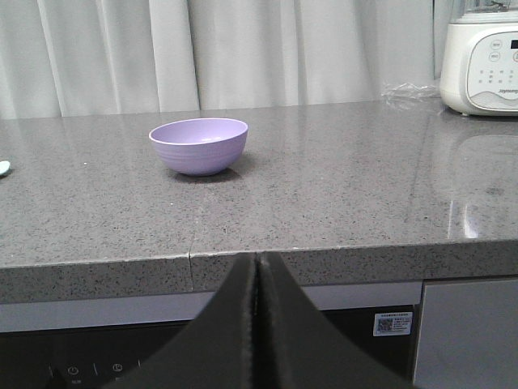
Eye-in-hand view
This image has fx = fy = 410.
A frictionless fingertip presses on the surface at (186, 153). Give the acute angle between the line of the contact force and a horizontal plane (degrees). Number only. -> 19
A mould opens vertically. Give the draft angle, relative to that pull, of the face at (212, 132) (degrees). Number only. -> 18
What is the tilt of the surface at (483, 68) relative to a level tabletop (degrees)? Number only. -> 55
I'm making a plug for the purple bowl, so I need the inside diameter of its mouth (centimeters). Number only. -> 12.7
